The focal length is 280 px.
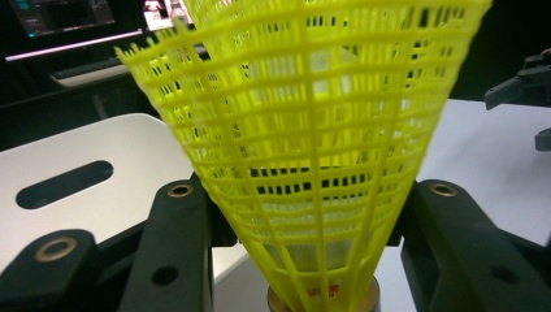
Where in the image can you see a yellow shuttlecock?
(312, 150)

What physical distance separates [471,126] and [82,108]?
1620mm

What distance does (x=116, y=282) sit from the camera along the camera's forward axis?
63 millimetres

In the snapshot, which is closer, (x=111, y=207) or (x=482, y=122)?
(x=111, y=207)

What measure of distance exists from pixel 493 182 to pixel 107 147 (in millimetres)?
444

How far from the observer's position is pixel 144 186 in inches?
12.59

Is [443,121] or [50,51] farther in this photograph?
[50,51]

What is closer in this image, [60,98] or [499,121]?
[499,121]

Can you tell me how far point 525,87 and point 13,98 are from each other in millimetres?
1949

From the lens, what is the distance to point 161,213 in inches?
2.79

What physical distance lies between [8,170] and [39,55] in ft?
4.773

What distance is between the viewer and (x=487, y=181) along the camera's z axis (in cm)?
34.1

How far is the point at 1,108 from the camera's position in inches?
32.55

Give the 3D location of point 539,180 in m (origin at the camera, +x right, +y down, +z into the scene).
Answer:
(0.311, 0.028, 0.329)

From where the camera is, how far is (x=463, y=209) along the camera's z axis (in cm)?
7.0

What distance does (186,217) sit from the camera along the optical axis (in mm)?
69

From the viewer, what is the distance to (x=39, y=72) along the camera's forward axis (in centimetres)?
140.4

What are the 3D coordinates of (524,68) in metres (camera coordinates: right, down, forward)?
(0.300, -0.106, 0.338)
